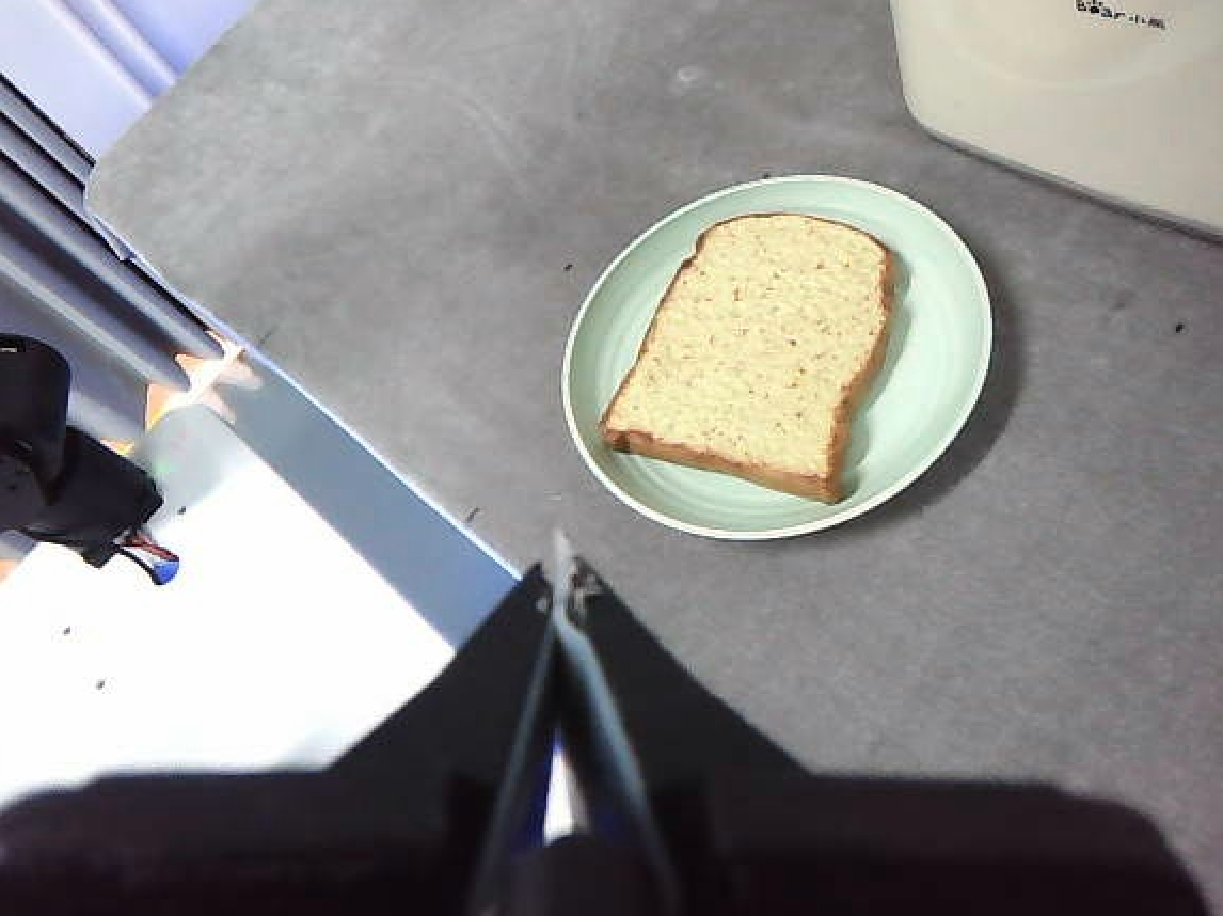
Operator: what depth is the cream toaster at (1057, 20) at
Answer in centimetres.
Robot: roughly 36.0 cm
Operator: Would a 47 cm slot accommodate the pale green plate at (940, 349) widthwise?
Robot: yep
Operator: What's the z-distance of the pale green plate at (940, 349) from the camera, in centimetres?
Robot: roughly 42.9 cm
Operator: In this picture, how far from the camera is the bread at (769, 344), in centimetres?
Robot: roughly 44.7 cm
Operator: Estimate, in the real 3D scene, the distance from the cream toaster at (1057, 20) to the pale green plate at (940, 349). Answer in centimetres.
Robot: roughly 13.8 cm
